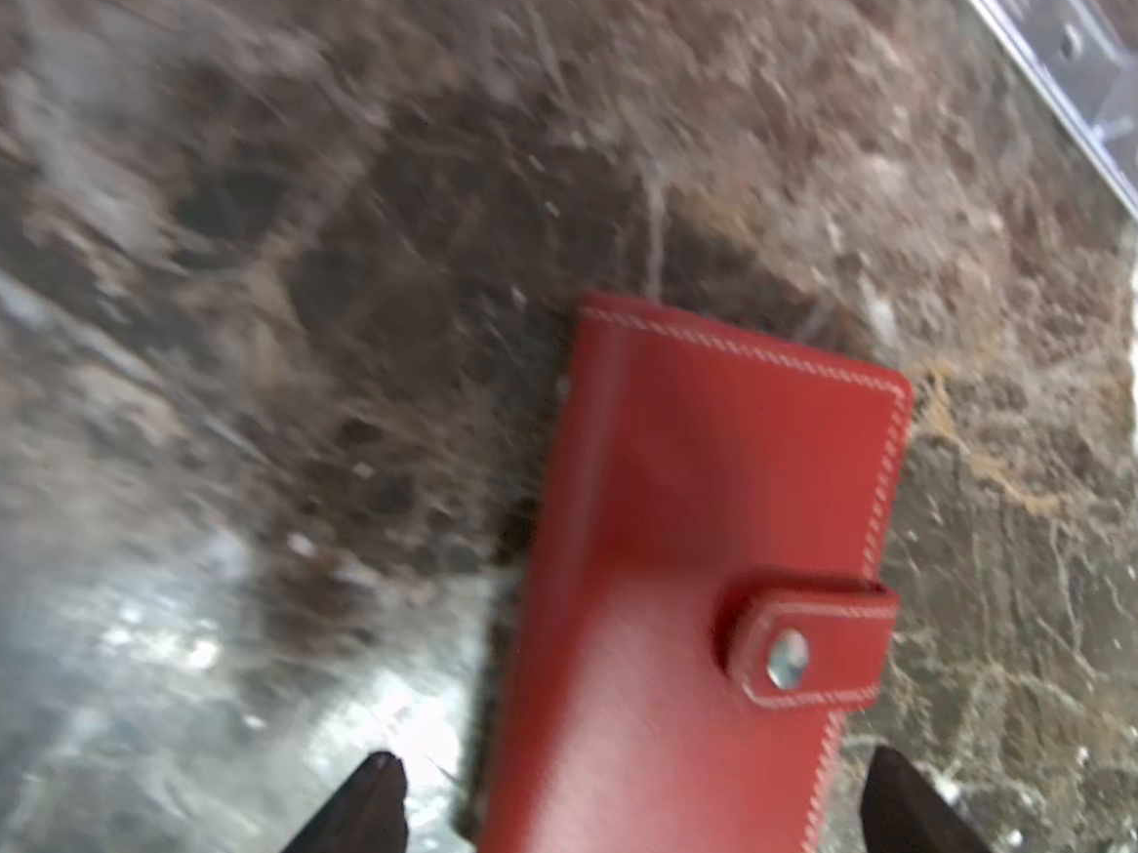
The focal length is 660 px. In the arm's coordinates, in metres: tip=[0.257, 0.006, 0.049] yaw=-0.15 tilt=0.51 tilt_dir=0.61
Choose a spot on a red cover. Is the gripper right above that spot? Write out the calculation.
Red cover: pixel (727, 440)
Spot straight below the gripper: (593, 722)
Error right in the image ≈ 0.024 m
Error up in the image ≈ 0.043 m
Image right, in the arm's axes = (cos(yaw), sin(yaw)) = (cos(-0.15), sin(-0.15)) = (0.989, -0.149)
Image up, in the arm's axes = (-sin(yaw), cos(yaw)) = (0.149, 0.989)
Move = error right · image right + error up · image up = 0.024 · (0.989, -0.149) + 0.043 · (0.149, 0.989) = (0.030, 0.039) m
New position = tip + move = (0.257, 0.006) + (0.030, 0.039) = (0.287, 0.045) m
Distance to move = √(0.030² + 0.039²) = 0.049 m
Lined up (within 0.02 m)? 0.049 ≥ 0.02, so no
